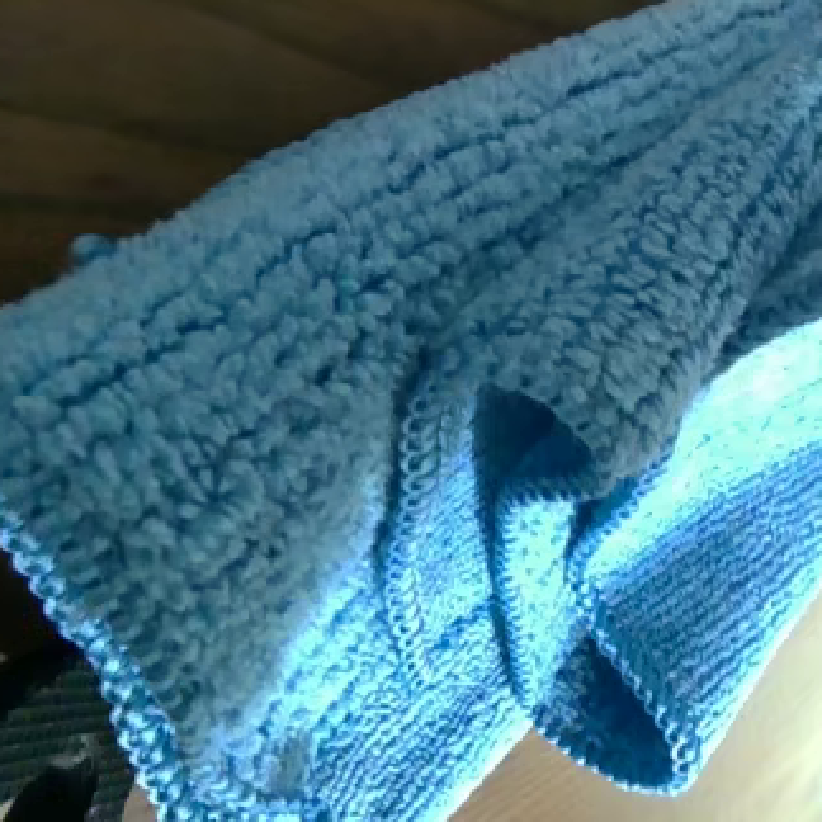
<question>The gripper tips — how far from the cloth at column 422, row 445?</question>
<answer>36 mm</answer>
